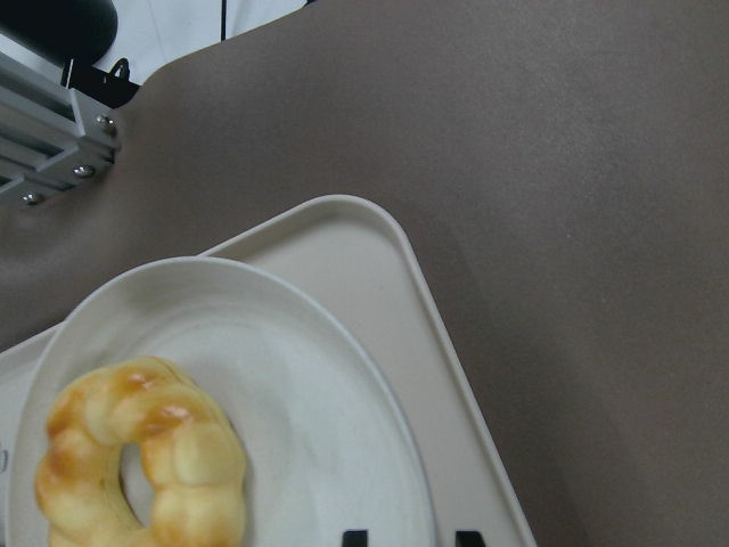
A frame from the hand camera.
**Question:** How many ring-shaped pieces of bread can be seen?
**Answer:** There is one ring-shaped piece of bread.

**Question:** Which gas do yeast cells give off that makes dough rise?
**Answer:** Carbon dioxide

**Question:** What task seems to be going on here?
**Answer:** The gripper may be about to pick up or has just put down the ring-shaped bread, though the photo doesn't make clear which.

**Question:** How far is the spot at pixel column 423, row 22 to the donut at column 142, row 467?
**Answer:** Approx. 21.4 centimetres.

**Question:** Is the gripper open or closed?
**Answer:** It looks open, as the two dark tips at the bottom edge are apart.

**Question:** Tell me how far into the scene the spot at pixel column 131, row 408 sits, measured from the camera.
**Answer:** Approx. 18.2 centimetres.

